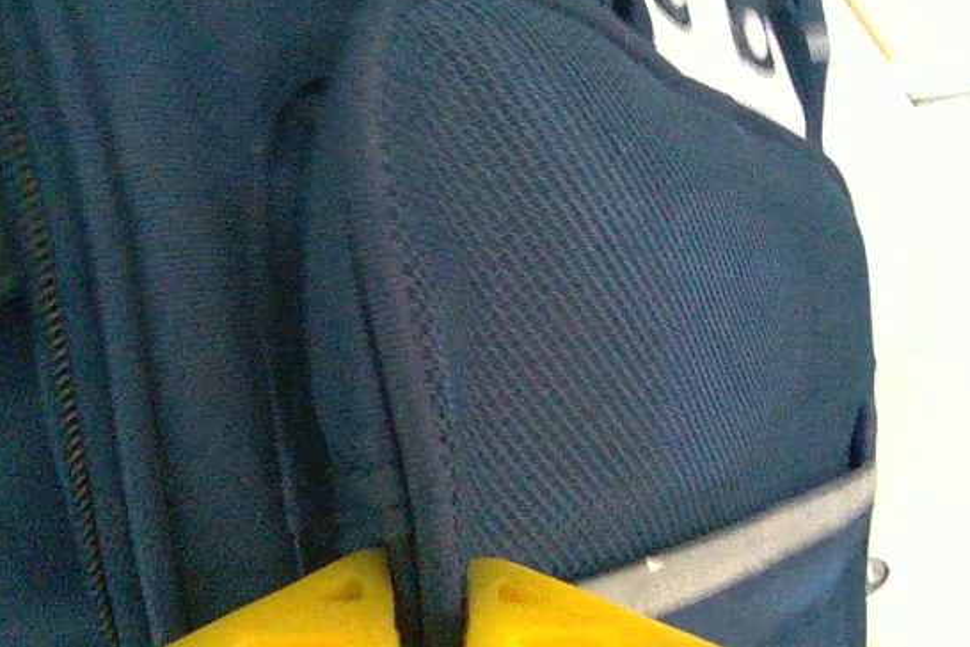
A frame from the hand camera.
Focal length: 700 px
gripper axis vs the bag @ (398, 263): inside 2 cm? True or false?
false
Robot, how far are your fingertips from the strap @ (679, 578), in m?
Roughly 0.052 m.
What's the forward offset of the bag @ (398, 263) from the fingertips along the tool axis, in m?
0.019 m ahead.
